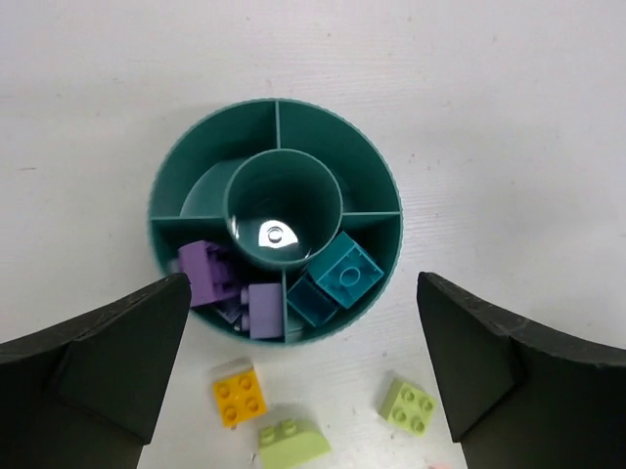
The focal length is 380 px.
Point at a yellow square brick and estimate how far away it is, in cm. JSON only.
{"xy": [238, 393], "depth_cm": 27.1}
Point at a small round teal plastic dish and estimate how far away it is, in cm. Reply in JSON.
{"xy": [264, 160], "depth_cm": 20.9}
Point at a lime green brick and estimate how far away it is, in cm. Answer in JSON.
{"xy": [407, 407], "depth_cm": 28.8}
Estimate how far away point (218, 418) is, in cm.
28.3
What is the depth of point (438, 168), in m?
0.351
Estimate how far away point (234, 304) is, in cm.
23.2
